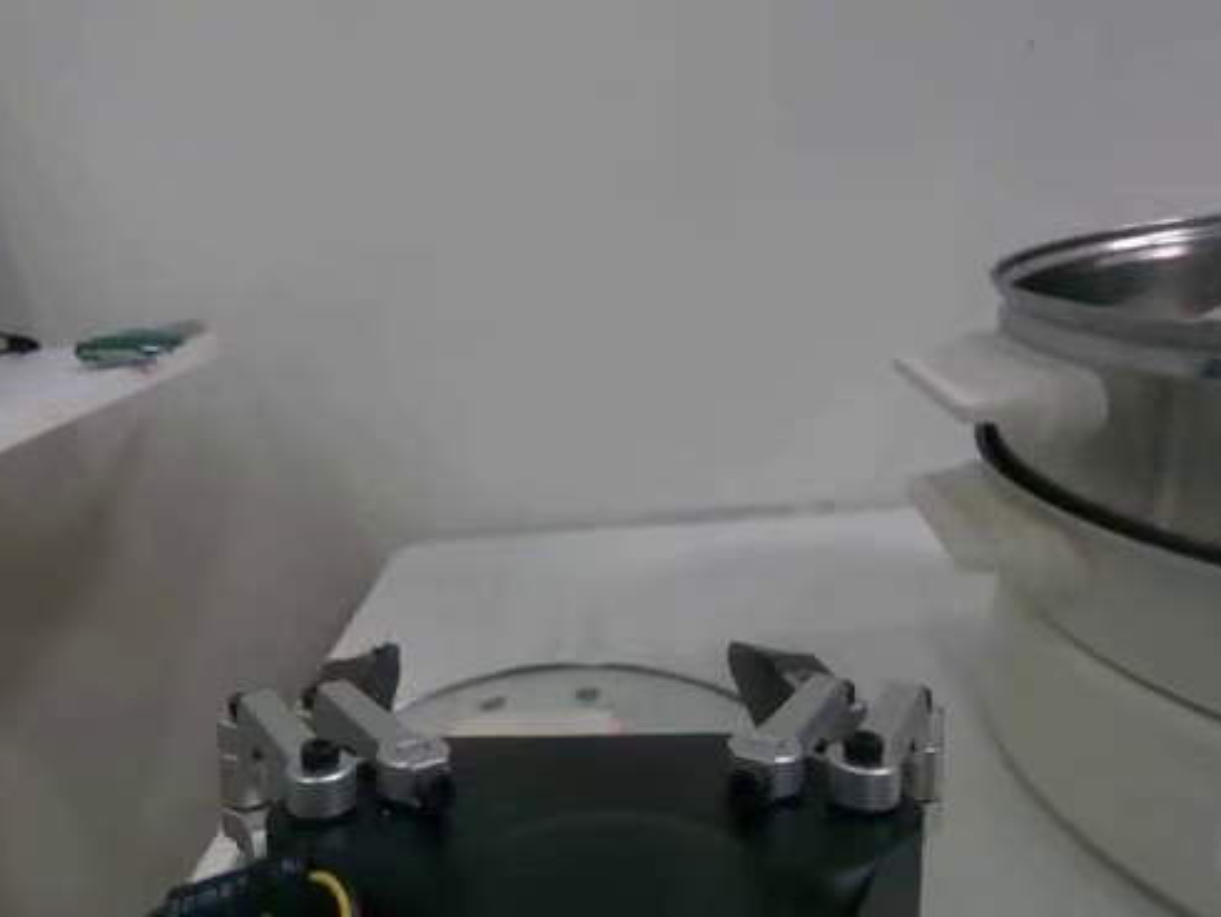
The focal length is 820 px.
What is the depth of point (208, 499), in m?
0.741
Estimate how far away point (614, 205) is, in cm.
60.7
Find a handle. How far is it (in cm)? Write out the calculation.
Pixel: (995, 382)
Edge pixels: (924, 356), (1101, 425)
Size in pixels = √((1101 − 924)² + (425 − 356)²) = 190 px
Physical size ≈ 7.1 cm
Distance from the camera = focal length × physical size ÷ size in pixels = 820 × 7.1 ÷ 190 = 30.6 cm
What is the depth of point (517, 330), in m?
0.650
